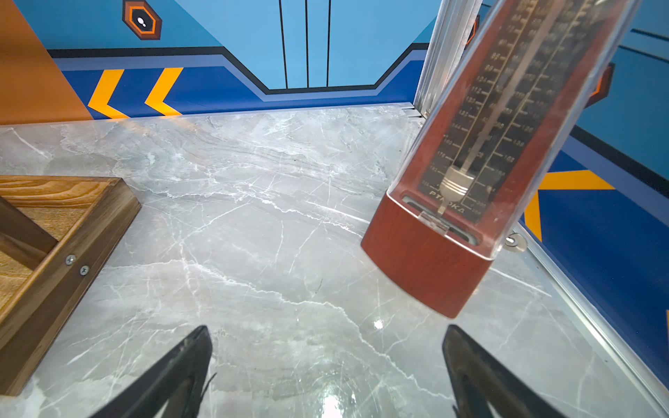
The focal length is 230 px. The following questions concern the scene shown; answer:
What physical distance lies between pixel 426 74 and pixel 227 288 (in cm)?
45.4

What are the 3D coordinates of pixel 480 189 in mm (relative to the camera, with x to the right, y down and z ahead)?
(87, -8, 133)

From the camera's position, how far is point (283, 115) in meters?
0.384

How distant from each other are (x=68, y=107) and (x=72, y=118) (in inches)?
0.72

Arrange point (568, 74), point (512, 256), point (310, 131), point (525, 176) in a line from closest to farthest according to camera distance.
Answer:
point (568, 74) → point (525, 176) → point (512, 256) → point (310, 131)

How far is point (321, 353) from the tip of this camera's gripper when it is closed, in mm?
84

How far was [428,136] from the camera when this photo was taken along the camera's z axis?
0.143 m

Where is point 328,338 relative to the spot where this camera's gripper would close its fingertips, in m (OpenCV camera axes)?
(0.000, 0.040, 0.075)

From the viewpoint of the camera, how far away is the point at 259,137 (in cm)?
34.2

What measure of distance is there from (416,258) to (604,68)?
0.410 feet

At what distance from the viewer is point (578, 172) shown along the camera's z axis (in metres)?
0.233

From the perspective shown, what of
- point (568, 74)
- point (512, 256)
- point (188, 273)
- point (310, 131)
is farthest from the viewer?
point (310, 131)

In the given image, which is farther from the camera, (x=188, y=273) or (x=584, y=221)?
(x=584, y=221)

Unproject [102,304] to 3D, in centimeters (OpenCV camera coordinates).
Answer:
(-17.3, 7.2, 18.1)

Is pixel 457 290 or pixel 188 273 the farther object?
pixel 188 273

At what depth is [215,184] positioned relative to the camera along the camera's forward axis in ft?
0.898

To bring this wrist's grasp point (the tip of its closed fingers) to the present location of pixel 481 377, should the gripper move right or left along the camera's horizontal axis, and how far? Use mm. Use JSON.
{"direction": "right", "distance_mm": 47}

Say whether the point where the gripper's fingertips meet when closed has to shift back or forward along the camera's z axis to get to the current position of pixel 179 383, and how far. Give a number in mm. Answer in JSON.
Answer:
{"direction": "back", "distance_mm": 18}

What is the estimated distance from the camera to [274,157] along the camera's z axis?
1.024 feet

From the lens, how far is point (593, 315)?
21.1cm

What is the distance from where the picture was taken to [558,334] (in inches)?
7.03

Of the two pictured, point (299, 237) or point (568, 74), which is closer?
point (568, 74)

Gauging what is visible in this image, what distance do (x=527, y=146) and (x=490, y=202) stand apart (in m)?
0.032

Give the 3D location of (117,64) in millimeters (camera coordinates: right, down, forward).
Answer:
(-311, -194, 348)

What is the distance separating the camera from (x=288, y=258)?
0.698 feet

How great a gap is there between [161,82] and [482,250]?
18.71 inches

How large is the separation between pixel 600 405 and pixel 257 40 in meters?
0.502
